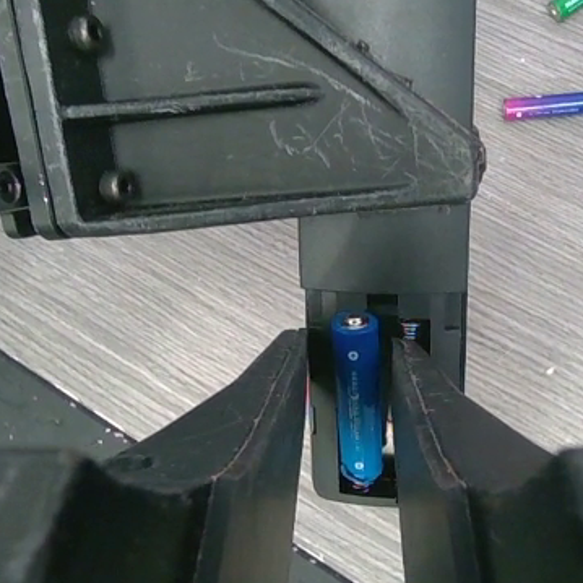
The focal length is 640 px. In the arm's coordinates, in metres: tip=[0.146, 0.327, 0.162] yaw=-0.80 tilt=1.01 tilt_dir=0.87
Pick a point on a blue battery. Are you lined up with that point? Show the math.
Blue battery: at (353, 332)
Going straight down, the gripper lands at: (346, 352)
Offset right in the picture ≈ 0.003 m
Offset up in the picture ≈ 0.004 m
Picture right, in the arm's axes = (cos(yaw), sin(yaw)) = (cos(-0.80), sin(-0.80)) = (0.697, -0.717)
Picture up, in the arm's axes = (-sin(yaw), cos(yaw)) = (0.717, 0.697)
Move = offset right × picture right + offset up × picture up = 0.003 × (0.697, -0.717) + 0.004 × (0.717, 0.697) = (0.005, 0.001) m
Target = tip + move = (0.146, 0.327) + (0.005, 0.001) = (0.151, 0.328) m
Distance to move = √(0.005² + 0.001²) = 0.005 m
Lined up (within 0.02 m)? 0.005 < 0.02, so yes
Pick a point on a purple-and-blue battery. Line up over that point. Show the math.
Purple-and-blue battery: at (570, 104)
Going straight down, the gripper lands at: (346, 352)
Offset right in the picture ≈ 0.077 m
Offset up in the picture ≈ 0.112 m
Picture right, in the arm's axes = (cos(yaw), sin(yaw)) = (cos(-0.80), sin(-0.80)) = (0.697, -0.717)
Picture up, in the arm's axes = (-sin(yaw), cos(yaw)) = (0.717, 0.697)
Move = offset right × picture right + offset up × picture up = 0.077 × (0.697, -0.717) + 0.112 × (0.717, 0.697) = (0.134, 0.023) m
Target = tip + move = (0.146, 0.327) + (0.134, 0.023) = (0.280, 0.350) m
Distance to move = √(0.134² + 0.023²) = 0.136 m
Lined up before the move (within 0.02 m)? 0.136 ≥ 0.02, so no
